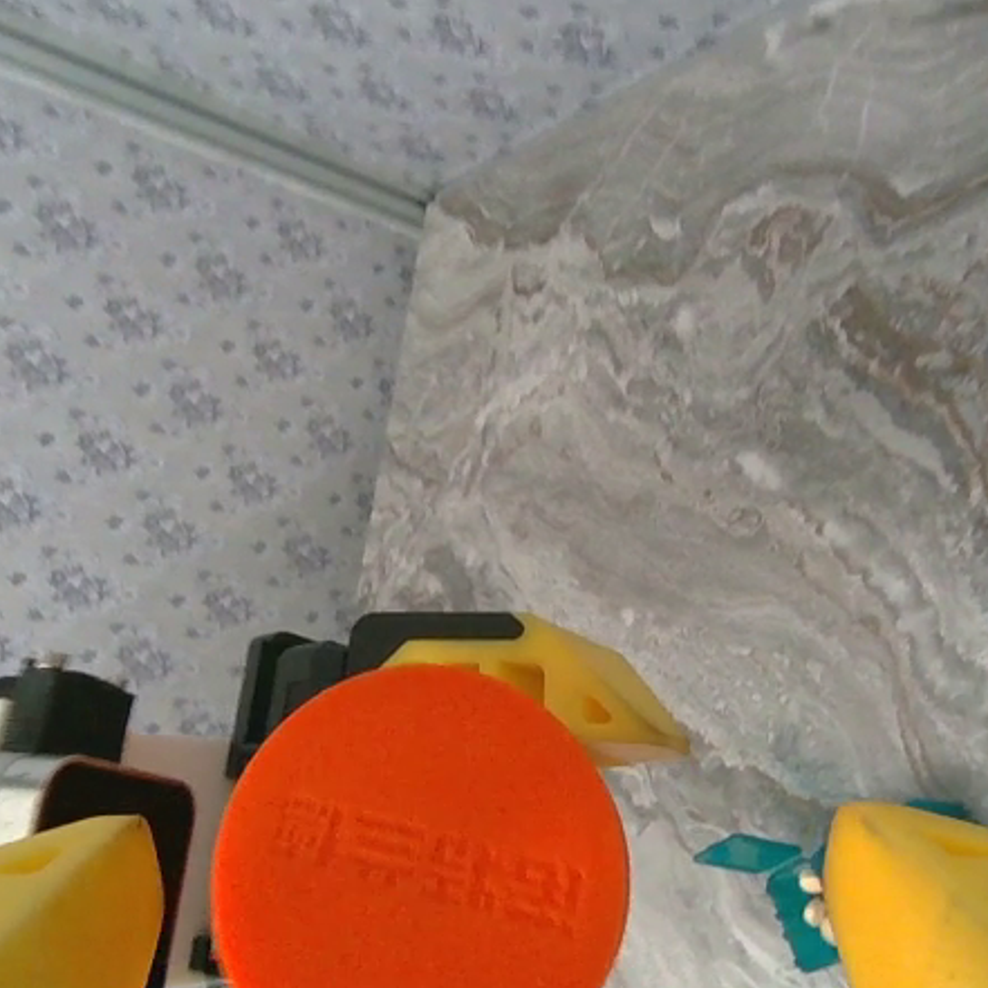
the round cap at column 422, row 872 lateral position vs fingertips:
0.8 cm to the left
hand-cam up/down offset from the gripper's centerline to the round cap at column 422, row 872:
0.7 cm down
